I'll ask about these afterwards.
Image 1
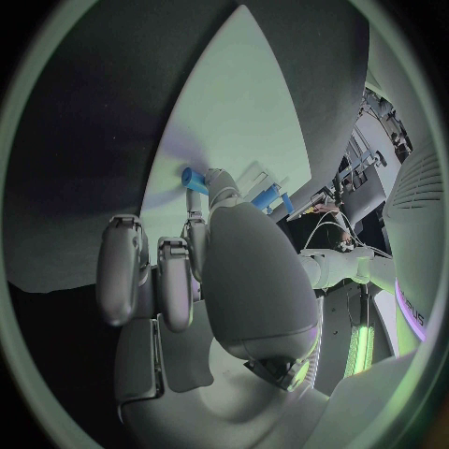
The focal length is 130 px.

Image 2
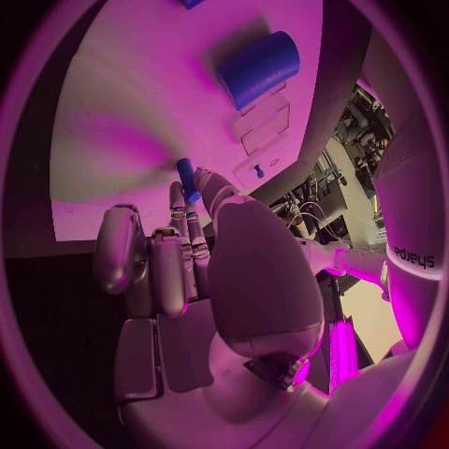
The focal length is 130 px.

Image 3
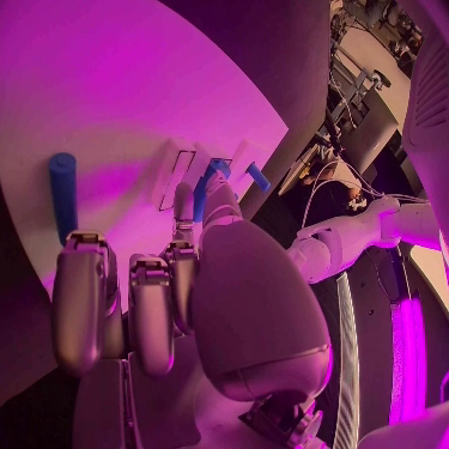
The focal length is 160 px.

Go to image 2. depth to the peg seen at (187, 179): 121mm
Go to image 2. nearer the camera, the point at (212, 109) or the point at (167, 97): the point at (167, 97)
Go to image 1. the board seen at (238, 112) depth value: 81mm
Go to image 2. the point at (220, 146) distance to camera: 148mm
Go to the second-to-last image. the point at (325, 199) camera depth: 1193mm
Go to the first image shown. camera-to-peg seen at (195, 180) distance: 108mm
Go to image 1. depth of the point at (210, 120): 78mm
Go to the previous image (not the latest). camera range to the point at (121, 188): 119mm
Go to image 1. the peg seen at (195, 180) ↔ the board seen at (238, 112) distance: 59mm
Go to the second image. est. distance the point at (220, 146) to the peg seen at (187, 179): 60mm
